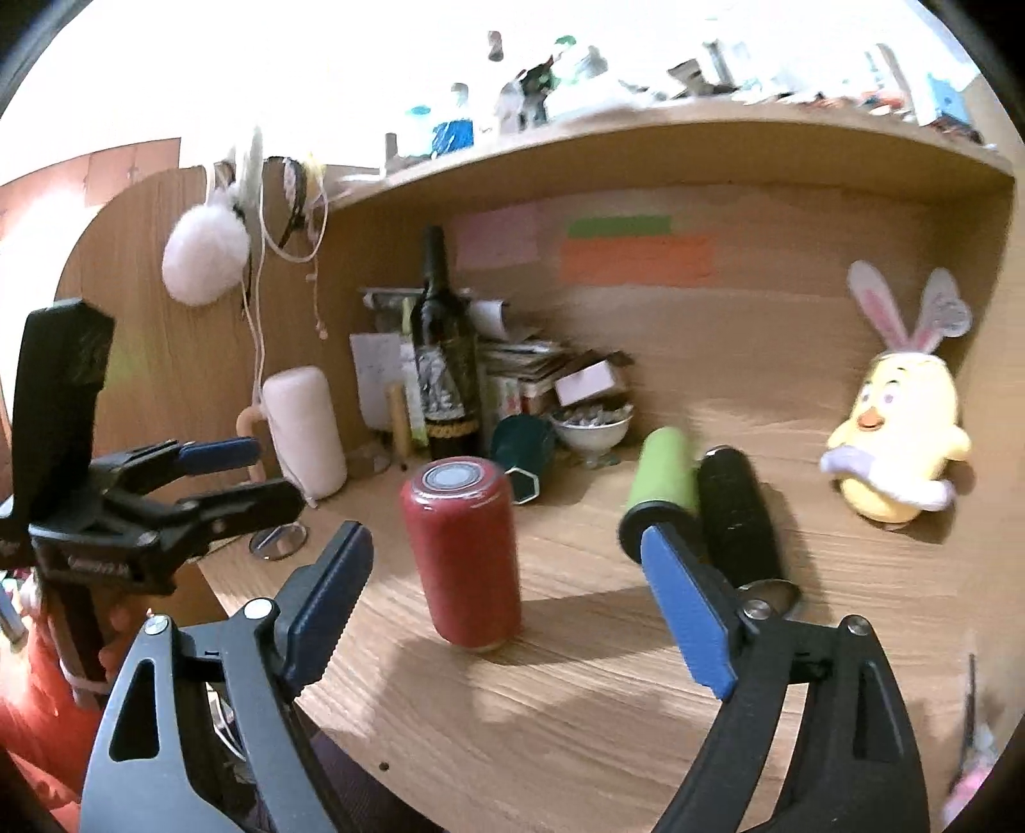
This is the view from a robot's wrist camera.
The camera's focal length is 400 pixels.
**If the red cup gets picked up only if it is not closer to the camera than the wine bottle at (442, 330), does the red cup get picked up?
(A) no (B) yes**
(A) no

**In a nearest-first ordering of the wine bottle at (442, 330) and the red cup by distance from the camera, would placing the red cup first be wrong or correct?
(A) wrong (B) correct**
(B) correct

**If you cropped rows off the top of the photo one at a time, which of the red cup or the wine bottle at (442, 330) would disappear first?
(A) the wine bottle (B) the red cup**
(A) the wine bottle

